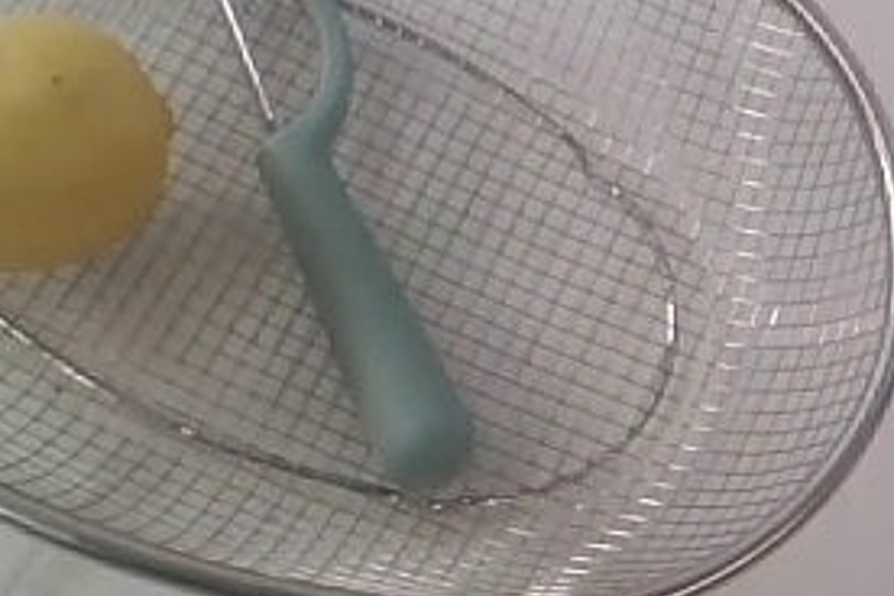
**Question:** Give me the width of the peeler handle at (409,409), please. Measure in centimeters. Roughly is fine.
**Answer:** Close to 2 centimeters.

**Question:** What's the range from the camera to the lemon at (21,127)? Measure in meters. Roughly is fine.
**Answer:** 0.35 meters, roughly.

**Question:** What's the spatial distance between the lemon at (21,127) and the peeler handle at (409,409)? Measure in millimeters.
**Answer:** I'd say 105 millimeters.

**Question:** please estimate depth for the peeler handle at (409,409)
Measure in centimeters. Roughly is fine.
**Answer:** Looks like 38 centimeters.

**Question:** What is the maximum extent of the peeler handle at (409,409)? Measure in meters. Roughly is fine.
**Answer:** close to 0.10 meters

